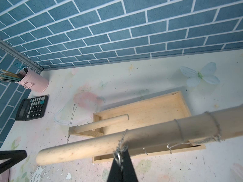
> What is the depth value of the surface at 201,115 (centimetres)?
about 9 cm
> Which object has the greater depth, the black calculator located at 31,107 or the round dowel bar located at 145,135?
the black calculator
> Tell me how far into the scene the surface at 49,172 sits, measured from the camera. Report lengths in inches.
about 15 in
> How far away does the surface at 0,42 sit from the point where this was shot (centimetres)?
about 55 cm
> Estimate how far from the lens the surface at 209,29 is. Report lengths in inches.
about 13 in
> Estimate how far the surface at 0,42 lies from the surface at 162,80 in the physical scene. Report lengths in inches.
about 34 in
